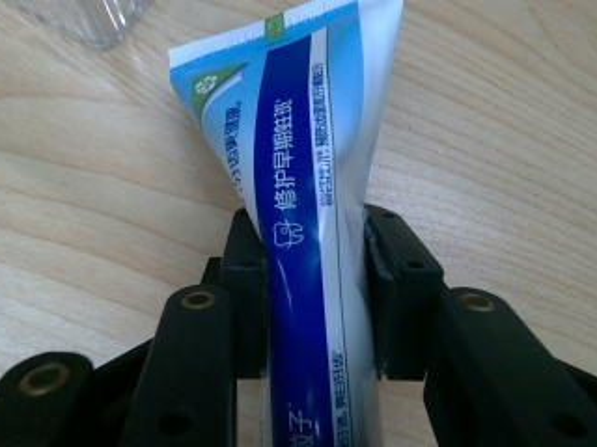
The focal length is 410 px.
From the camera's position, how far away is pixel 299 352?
3.03 inches

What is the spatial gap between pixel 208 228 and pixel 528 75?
4.68 inches

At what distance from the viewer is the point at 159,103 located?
11.6cm

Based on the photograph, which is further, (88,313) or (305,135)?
(88,313)

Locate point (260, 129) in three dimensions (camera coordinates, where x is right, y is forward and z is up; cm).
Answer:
(-0.8, 8.0, 1.9)

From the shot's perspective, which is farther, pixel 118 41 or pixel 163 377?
pixel 118 41

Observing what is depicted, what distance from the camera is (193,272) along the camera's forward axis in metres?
0.11

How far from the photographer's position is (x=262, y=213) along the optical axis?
80 millimetres

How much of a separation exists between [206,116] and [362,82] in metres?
0.03

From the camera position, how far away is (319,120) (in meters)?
0.08

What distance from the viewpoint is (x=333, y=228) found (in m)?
0.08

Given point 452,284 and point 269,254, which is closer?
point 269,254

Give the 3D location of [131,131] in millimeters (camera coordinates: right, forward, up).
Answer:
(-48, 114, 26)

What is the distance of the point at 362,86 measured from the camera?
81 mm

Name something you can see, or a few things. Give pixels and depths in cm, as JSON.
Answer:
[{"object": "toothpaste tube", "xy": [310, 176], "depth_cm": 7.7}]

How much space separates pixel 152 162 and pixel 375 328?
0.08 metres

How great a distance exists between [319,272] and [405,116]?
74 mm

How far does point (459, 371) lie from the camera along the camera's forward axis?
0.06 m
